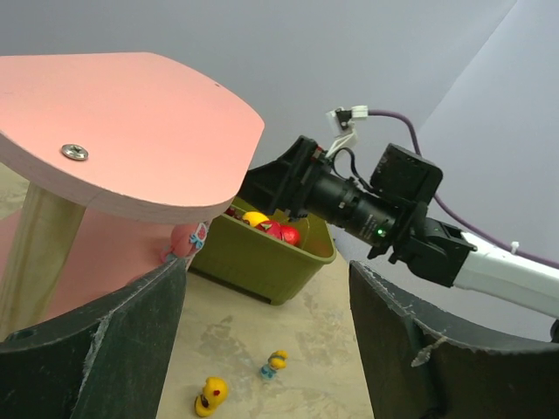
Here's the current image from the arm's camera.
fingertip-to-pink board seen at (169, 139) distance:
16 cm.
